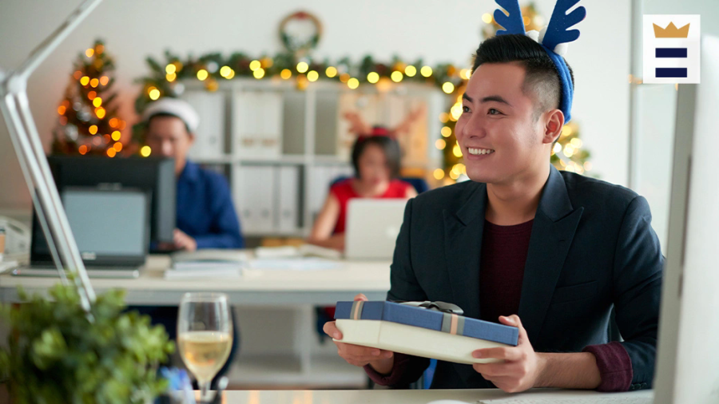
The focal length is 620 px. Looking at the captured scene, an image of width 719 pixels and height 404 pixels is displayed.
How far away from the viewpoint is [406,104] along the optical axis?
13.8ft

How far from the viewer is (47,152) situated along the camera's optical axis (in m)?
4.26

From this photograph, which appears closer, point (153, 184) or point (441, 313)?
point (441, 313)

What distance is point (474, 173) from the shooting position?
4.23ft

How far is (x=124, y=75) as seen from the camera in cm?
441

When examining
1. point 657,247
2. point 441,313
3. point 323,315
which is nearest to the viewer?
point 441,313

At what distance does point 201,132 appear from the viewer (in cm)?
414

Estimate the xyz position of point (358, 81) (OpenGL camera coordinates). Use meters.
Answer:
(-0.01, 0.80, -4.14)

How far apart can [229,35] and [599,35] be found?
9.37 ft

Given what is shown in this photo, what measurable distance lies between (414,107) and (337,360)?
1.74 metres

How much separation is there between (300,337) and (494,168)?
9.54 feet

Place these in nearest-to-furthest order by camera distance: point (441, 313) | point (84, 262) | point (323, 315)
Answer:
point (441, 313)
point (84, 262)
point (323, 315)

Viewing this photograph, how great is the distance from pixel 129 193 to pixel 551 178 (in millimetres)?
1460

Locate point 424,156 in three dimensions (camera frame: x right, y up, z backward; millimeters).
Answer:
(445, 314, -4262)

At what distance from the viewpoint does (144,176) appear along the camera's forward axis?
2.26 meters

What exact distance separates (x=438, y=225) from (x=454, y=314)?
51 cm

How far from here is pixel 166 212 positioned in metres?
2.36

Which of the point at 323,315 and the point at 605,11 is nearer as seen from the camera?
the point at 323,315

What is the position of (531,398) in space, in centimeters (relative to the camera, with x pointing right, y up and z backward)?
(26, -30, -96)

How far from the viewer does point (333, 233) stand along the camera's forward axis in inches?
139

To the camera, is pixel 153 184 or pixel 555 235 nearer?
pixel 555 235

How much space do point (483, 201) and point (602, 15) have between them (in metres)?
4.16

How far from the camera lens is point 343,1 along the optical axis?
460 centimetres
